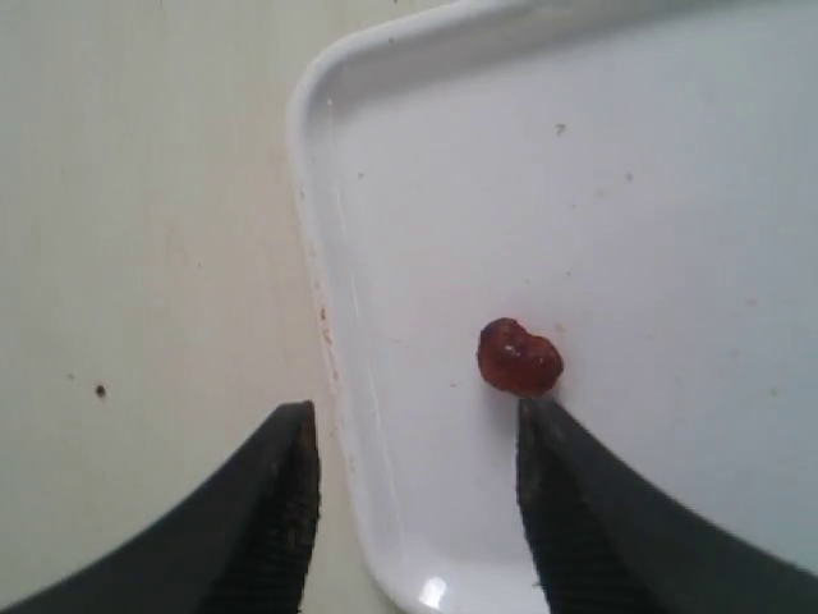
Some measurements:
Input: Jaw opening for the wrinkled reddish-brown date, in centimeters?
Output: 2.4
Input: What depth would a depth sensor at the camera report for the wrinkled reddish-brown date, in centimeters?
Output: 17.5
